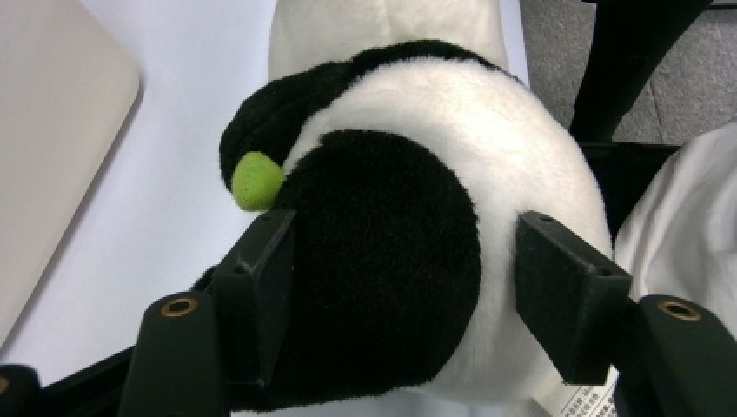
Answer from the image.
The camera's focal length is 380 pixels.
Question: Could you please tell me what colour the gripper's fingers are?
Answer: Black or very dark grey

Question: How far is it from the green tuft at x=258, y=181 over to the surface at x=419, y=292 (cm)?
Answer: 6.1

Question: For this image, is the camera closer to the surface at x=245, y=183 or not, when compared with the surface at x=675, y=304? (yes/no)
Answer: no

Question: Next: the surface at x=683, y=65 or the surface at x=419, y=292, which is closer to the camera?
Answer: surface at x=419, y=292

Question: Which is farther out, the surface at x=367, y=138 or the surface at x=124, y=324?
Answer: surface at x=124, y=324

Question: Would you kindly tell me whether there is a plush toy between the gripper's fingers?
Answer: Yes, there is a plush toy between the gripper's fingers.

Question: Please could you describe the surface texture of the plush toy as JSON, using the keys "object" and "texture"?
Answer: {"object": "plush toy", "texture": "soft and furry"}

